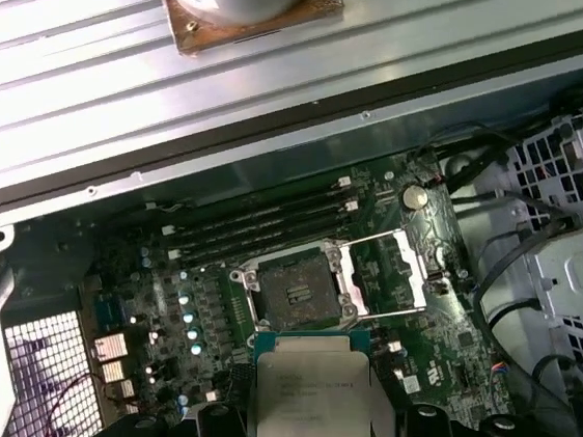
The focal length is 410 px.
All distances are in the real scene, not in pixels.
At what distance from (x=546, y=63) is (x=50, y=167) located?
381 millimetres

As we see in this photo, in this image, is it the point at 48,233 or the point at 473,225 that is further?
the point at 473,225

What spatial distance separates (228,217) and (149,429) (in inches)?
9.77

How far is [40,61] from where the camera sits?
1.232ft

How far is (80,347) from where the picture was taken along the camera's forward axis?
29.7 centimetres

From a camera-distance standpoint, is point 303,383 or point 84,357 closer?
point 303,383

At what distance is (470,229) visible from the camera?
35.6 centimetres

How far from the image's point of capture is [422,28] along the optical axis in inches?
14.83

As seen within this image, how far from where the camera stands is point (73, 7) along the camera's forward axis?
38.1 centimetres

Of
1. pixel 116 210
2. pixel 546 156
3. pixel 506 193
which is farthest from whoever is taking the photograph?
pixel 506 193

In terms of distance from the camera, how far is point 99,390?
0.301 meters

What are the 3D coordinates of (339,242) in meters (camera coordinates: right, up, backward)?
(0.040, -0.020, -0.339)

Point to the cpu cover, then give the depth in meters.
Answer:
(394, 269), 0.340 meters

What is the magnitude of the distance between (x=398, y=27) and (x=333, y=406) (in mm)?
343

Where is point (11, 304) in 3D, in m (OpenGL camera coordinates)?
(-0.155, -0.048, -0.225)

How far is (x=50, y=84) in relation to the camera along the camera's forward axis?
37.4cm

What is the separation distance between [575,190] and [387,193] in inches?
5.21

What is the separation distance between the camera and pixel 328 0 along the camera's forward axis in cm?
37.0
